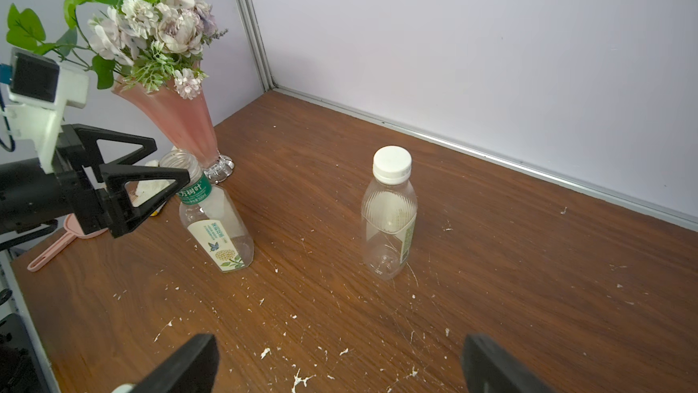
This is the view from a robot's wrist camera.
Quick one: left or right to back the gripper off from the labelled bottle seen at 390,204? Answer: Left.
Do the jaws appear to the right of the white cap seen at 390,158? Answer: No.
